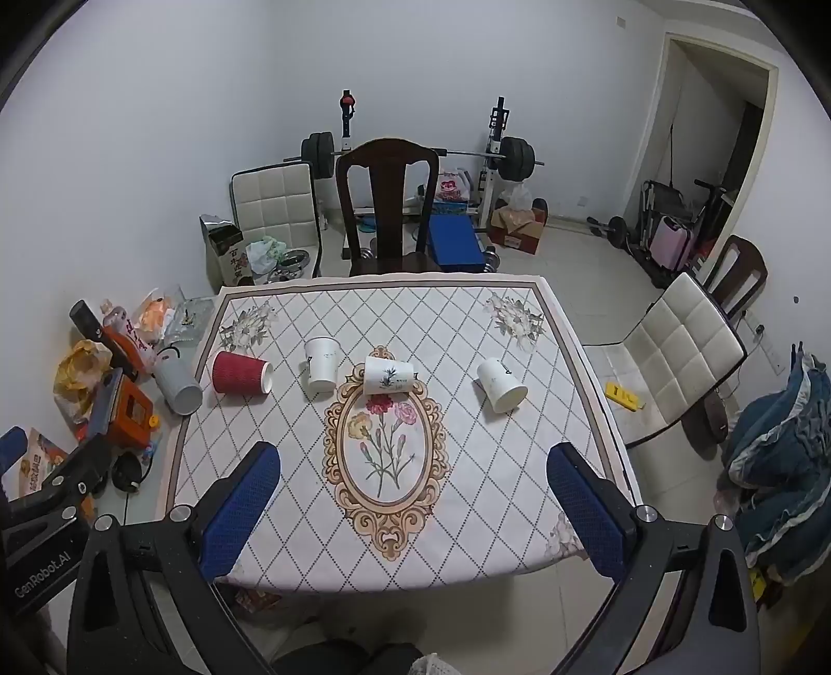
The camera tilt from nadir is 41 degrees.
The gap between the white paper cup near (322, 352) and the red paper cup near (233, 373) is 7 cm.
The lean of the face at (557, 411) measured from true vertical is 90 degrees.
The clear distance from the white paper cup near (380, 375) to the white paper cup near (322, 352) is 5 cm.
